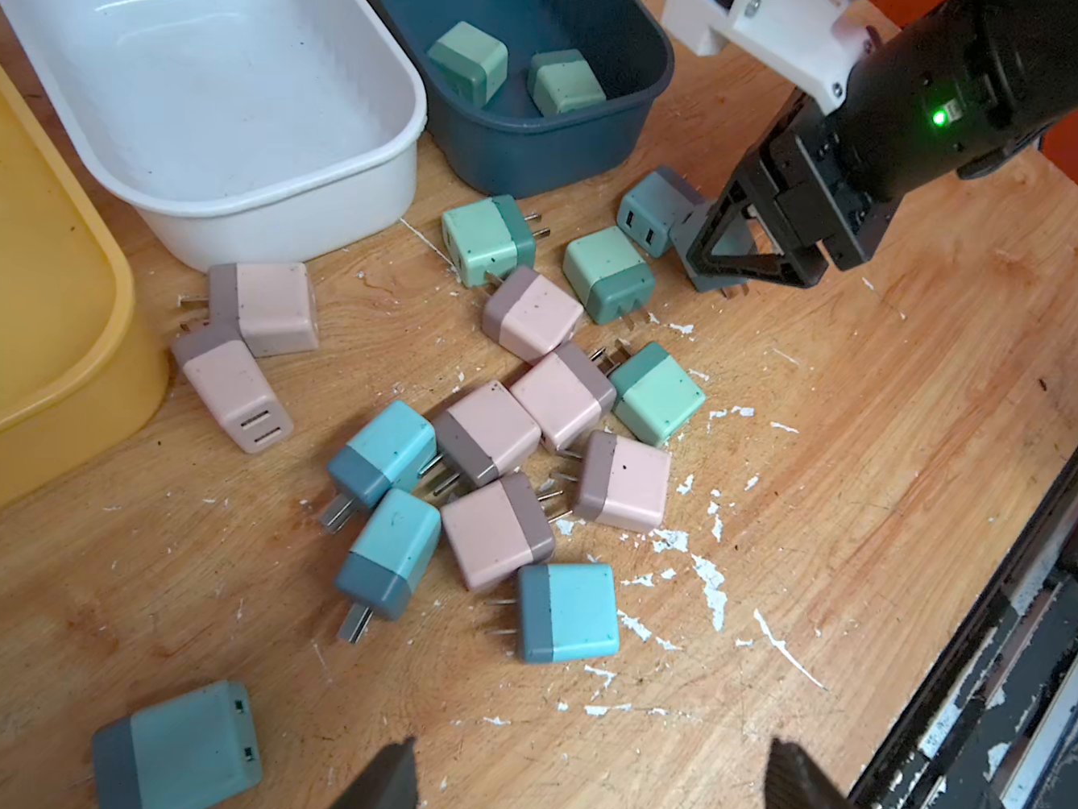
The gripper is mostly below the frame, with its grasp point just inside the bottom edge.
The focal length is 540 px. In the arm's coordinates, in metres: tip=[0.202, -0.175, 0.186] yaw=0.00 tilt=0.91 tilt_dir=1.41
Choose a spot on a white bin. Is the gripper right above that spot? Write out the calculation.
White bin: pixel (240, 109)
Where the gripper would land: (510, 738)
Gap right in the picture ≈ -0.189 m
Gap up in the picture ≈ 0.338 m
Picture right, in the arm's axes = (cos(yaw), sin(yaw)) = (cos(0.00), sin(0.00)) = (1.000, 0.000)
Picture up, in the arm's axes = (-sin(yaw), cos(yaw)) = (0.000, 1.000)
Move = gap right * picture right + gap up * picture up = -0.189 * (1.000, 0.000) + 0.338 * (0.000, 1.000) = (-0.189, 0.338) m
Target = tip + move = (0.202, -0.175) + (-0.189, 0.338) = (0.013, 0.163) m
Length of the move = sqrt((-0.189)^2 + 0.338^2) = 0.387 m
Lined up (within 0.02 m)? 0.387 >= 0.02, so no
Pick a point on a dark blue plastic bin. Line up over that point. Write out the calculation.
Dark blue plastic bin: pixel (520, 152)
Where the gripper would land: (510, 738)
Gap right in the picture ≈ -0.013 m
Gap up in the picture ≈ 0.295 m
Picture right, in the arm's axes = (cos(yaw), sin(yaw)) = (cos(0.00), sin(0.00)) = (1.000, 0.000)
Picture up, in the arm's axes = (-sin(yaw), cos(yaw)) = (0.000, 1.000)
Move = gap right * picture right + gap up * picture up = -0.013 * (1.000, 0.000) + 0.295 * (0.000, 1.000) = (-0.013, 0.295) m
Target = tip + move = (0.202, -0.175) + (-0.013, 0.295) = (0.189, 0.120) m
Length of the move = sqrt((-0.013)^2 + 0.295^2) = 0.295 m
Lined up before the move (within 0.02 m)? 0.295 >= 0.02, so no
